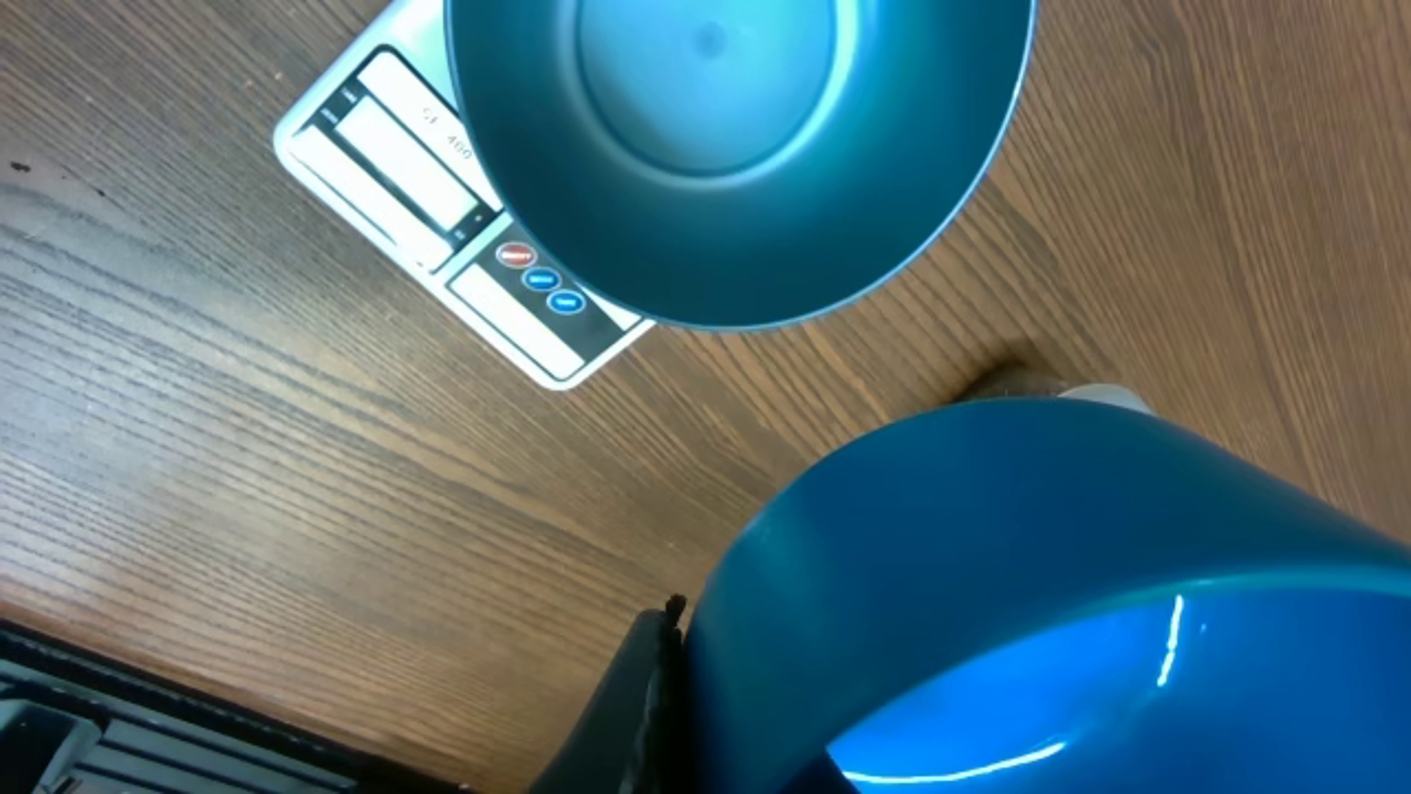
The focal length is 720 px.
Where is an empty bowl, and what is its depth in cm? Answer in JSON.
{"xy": [739, 133], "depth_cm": 26.9}
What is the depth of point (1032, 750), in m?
0.110
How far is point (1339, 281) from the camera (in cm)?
44.4
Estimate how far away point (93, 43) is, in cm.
23.9
